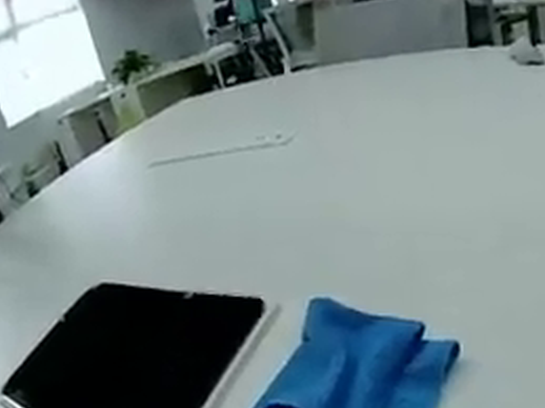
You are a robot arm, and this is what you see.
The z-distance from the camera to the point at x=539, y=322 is twenty-two centimetres.
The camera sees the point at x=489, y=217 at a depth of thirty-three centimetres.
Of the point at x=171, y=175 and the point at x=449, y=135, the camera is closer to the point at x=449, y=135.
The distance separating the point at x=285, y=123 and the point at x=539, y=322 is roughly sixty centimetres.
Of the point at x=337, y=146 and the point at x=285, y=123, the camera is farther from the point at x=285, y=123.
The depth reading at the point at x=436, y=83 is seventy-five centimetres.
